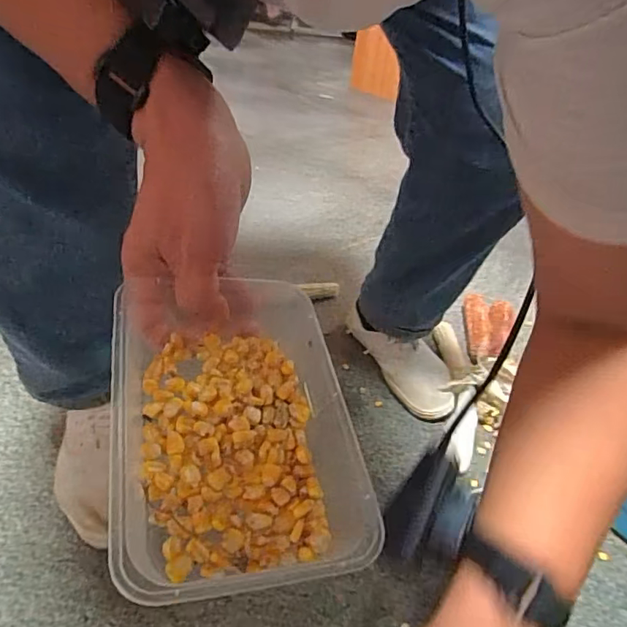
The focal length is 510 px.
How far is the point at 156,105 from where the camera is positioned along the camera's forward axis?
0.252m

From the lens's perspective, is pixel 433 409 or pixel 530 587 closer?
pixel 530 587

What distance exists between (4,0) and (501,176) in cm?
41.4

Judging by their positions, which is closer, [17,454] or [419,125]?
[419,125]

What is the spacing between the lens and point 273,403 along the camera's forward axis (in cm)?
26.9

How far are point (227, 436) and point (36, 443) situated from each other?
45.5 cm

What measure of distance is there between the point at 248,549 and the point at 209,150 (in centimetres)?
19.1

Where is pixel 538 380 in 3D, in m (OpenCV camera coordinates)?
(0.137, 0.041, 0.311)

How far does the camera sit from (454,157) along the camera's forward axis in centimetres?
51.1

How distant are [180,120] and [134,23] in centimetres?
5.0

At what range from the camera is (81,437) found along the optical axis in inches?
21.09

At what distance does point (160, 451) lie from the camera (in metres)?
0.243

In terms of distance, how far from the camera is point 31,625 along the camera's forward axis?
0.440 metres

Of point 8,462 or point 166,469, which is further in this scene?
point 8,462

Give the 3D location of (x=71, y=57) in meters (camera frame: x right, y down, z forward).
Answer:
(-0.126, -0.133, 0.264)

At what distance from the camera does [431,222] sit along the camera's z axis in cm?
59.0

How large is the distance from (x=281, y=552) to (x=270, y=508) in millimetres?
19

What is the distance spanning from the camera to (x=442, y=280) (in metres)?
0.635

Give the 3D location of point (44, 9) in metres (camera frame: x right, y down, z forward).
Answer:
(-0.136, -0.154, 0.258)

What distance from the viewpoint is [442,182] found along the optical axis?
0.544 metres

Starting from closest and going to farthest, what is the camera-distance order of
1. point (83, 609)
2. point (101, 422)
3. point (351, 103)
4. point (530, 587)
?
point (530, 587)
point (83, 609)
point (101, 422)
point (351, 103)

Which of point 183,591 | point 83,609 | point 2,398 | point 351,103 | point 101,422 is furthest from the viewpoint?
point 351,103

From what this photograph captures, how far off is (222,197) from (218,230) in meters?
0.017
